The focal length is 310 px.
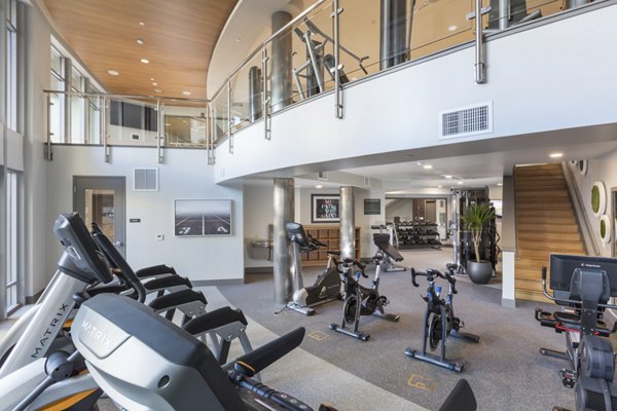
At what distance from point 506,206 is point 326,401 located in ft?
16.0

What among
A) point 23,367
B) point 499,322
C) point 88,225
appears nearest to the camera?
point 23,367

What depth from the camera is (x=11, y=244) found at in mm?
4969

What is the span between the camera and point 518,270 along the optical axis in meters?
5.82

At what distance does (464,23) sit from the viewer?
2.43 m

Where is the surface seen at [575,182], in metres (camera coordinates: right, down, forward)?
(5.69, -0.49, 6.68)

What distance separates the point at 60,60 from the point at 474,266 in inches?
409

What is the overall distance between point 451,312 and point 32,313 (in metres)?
4.03

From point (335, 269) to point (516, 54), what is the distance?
164 inches

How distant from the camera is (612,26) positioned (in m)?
1.74

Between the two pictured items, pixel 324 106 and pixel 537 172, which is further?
pixel 537 172

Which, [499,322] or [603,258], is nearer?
[603,258]

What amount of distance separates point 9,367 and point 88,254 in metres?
0.89

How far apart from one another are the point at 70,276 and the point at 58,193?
5238 millimetres

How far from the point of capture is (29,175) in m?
5.23

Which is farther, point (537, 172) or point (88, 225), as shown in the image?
point (537, 172)

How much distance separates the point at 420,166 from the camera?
19.2 ft

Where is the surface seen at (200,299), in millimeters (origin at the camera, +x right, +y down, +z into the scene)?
(-1021, 886, 2949)

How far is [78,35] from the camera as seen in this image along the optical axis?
6.68 meters

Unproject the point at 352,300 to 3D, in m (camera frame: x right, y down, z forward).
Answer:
(0.60, 1.31, 4.32)

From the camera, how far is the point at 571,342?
2959 millimetres

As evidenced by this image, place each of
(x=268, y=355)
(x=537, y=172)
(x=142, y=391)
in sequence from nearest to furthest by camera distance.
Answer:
1. (x=142, y=391)
2. (x=268, y=355)
3. (x=537, y=172)

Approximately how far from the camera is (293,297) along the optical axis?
5.14 meters
